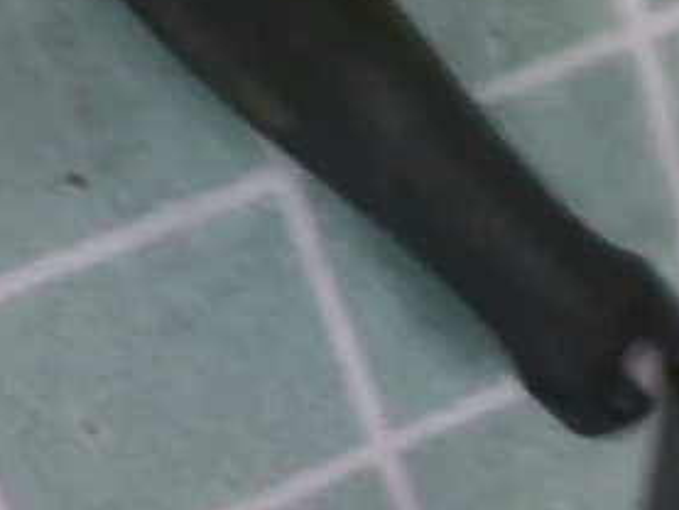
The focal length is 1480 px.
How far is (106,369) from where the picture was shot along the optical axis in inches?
7.51

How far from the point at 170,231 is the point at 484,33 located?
0.047 metres

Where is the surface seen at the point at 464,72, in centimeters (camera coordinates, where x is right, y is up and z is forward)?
(1.6, 2.3, 18.9)

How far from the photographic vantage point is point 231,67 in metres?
0.164

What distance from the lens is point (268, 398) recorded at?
0.198 m

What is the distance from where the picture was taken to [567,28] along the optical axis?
191 mm

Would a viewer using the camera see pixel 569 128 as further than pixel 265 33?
Yes

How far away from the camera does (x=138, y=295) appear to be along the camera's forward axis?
7.43 inches

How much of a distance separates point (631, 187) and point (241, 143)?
5.3 cm

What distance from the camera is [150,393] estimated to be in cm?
19.4

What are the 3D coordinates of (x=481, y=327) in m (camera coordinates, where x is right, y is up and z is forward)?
(0.019, -0.010, 0.202)

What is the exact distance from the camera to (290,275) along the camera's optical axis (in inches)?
7.59

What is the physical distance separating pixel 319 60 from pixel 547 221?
0.036 m

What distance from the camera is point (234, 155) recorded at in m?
0.186

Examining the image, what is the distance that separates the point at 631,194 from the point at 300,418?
0.053m

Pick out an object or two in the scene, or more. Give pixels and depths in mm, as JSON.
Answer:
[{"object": "matte black screwdriver", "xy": [337, 79], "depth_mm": 166}]

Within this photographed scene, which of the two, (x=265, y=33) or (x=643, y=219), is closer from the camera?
(x=265, y=33)

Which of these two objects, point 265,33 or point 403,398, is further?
point 403,398
